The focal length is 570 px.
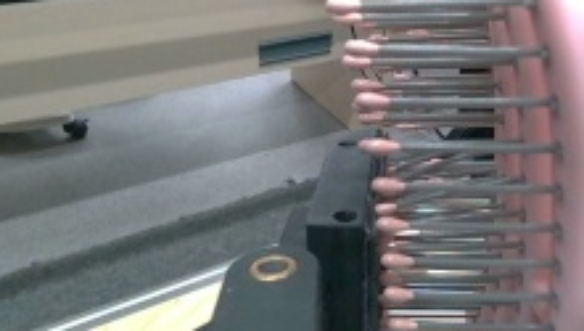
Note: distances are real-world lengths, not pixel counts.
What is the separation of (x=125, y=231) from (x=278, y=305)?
1529 millimetres

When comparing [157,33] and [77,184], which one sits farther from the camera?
[77,184]

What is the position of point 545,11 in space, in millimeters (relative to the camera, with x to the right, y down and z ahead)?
(30, -18, 63)

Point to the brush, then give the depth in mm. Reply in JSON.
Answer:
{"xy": [577, 154], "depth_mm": 63}

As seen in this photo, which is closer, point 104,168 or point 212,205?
point 212,205

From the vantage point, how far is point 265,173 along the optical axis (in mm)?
1732

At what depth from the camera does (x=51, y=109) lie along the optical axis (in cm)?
137.8

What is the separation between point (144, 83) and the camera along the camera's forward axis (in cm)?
143.2

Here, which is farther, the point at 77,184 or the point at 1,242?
the point at 77,184

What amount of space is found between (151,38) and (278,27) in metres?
0.32

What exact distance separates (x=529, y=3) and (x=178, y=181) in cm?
167.8

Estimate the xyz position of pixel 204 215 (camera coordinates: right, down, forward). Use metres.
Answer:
(-0.219, 0.131, 1.579)

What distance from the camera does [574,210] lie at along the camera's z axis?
0.07m

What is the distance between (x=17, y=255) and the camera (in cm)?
147.9

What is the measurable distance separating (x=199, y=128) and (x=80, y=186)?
1.362 feet

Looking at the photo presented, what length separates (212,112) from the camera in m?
2.04

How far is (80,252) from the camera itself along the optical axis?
1476 millimetres

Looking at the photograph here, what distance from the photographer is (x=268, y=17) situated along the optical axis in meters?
1.48
